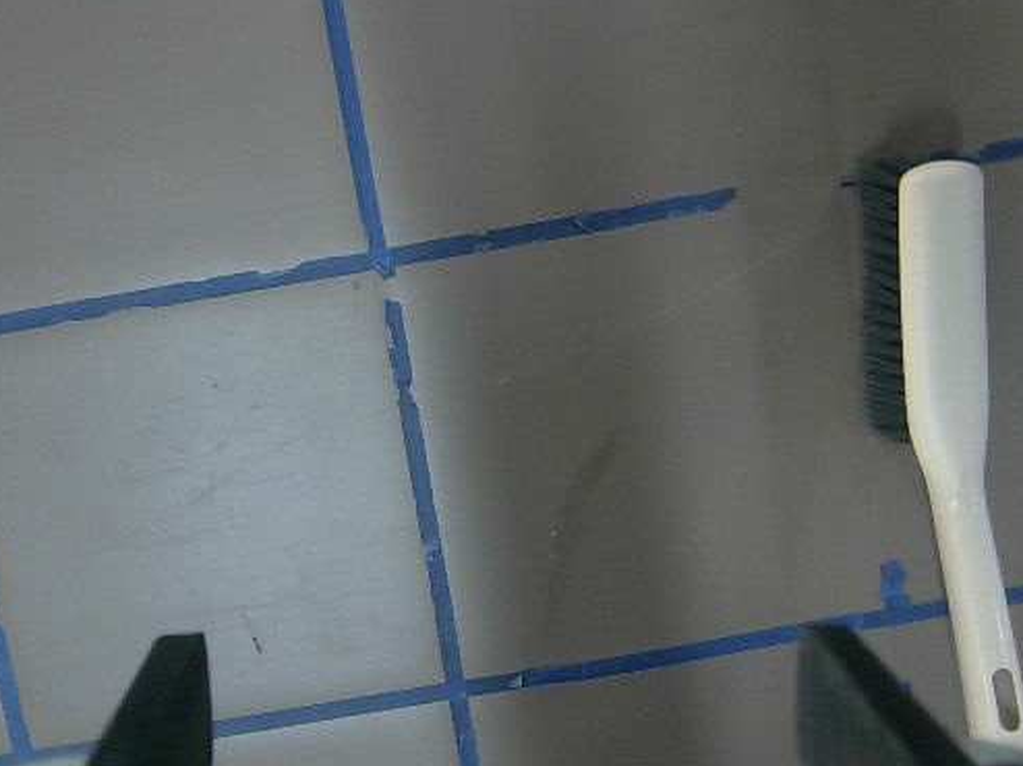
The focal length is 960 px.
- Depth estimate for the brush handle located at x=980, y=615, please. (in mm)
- 468 millimetres.
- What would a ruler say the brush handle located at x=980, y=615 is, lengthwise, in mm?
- 131 millimetres.
